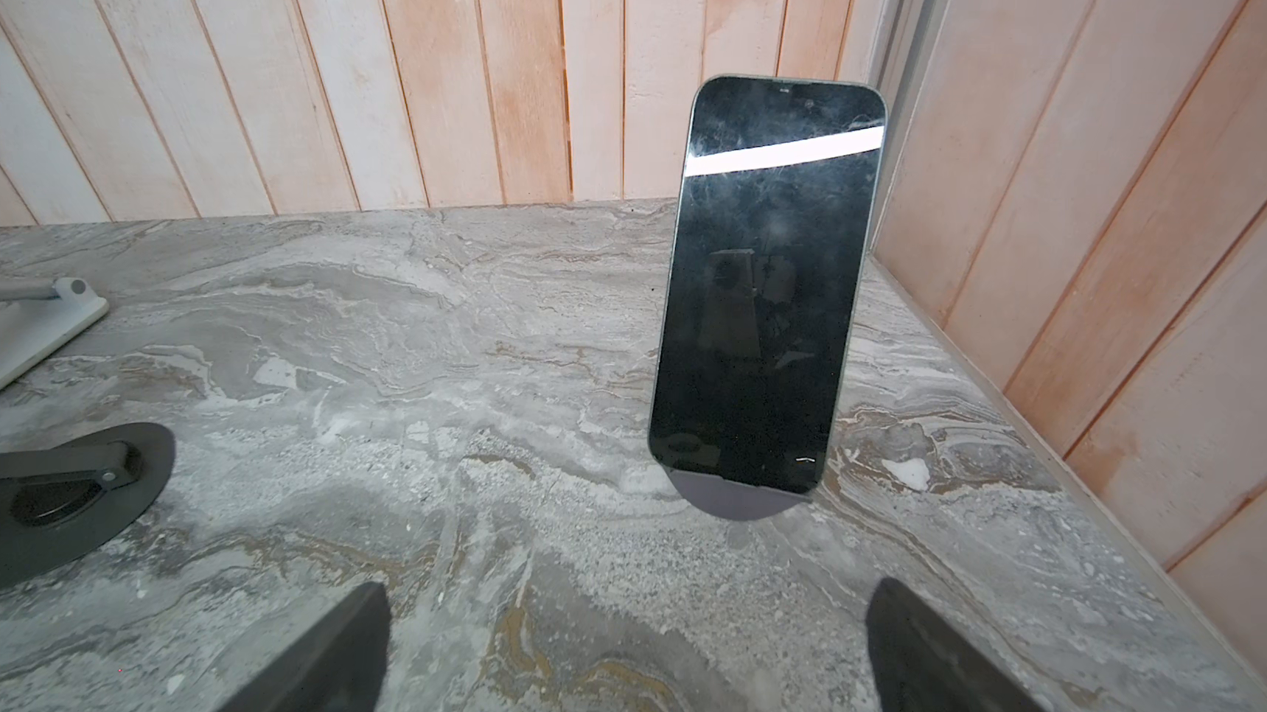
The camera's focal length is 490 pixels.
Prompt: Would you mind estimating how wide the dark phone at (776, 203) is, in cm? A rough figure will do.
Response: 7cm

